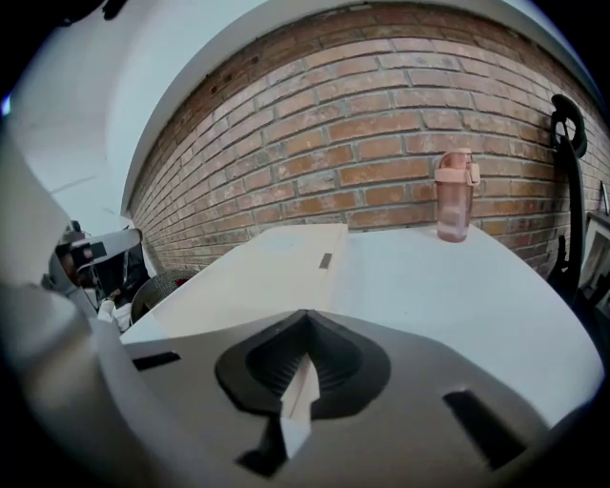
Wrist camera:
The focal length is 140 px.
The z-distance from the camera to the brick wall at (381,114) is 25.3 cm.
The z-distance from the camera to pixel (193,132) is 41.6 cm.
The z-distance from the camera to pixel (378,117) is 25.8 cm.
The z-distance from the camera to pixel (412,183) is 29.7 cm.
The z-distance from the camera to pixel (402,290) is 17.9 cm.
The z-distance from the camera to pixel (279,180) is 40.6 cm.
